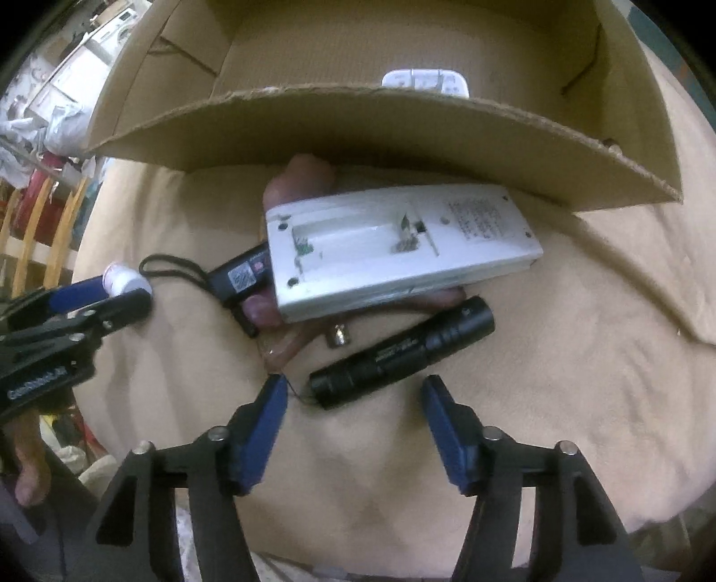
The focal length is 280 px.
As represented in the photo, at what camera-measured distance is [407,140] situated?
0.095 meters

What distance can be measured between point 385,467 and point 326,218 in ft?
0.401

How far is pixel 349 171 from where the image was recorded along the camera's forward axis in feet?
0.480

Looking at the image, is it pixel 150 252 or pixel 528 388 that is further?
pixel 150 252

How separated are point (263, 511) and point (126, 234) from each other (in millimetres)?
239

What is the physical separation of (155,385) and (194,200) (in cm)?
13.3

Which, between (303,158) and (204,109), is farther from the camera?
(303,158)

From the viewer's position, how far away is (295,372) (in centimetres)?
13.7

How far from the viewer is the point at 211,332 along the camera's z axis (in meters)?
0.146

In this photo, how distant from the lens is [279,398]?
107 millimetres

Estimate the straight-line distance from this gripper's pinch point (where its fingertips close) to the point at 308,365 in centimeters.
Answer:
2.8

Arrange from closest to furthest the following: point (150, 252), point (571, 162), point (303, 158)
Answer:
point (571, 162) < point (303, 158) < point (150, 252)

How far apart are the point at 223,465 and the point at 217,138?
136 mm

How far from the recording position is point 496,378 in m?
0.123

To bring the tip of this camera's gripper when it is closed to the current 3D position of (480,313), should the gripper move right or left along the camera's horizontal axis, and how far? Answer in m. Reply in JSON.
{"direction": "right", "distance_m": 0.055}

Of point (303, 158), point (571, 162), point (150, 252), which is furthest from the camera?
point (150, 252)

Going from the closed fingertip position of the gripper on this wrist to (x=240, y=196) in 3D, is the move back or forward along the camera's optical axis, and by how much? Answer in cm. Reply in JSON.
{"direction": "forward", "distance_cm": 2.6}

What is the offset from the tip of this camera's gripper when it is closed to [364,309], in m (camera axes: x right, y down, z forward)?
(0.003, -0.037, 0.007)

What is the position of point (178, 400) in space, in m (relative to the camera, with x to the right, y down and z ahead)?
(-0.115, 0.058, 0.144)

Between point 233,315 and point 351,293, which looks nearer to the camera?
point 351,293

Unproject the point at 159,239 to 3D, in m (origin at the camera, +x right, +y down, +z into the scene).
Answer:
(-0.146, -0.053, 0.161)

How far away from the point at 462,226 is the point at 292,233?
7.4 centimetres

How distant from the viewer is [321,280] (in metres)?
0.103

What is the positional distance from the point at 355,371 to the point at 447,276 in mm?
57

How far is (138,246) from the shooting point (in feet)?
0.540

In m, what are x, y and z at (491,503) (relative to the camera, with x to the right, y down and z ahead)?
(0.033, 0.047, 0.049)

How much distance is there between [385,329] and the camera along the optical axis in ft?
0.439
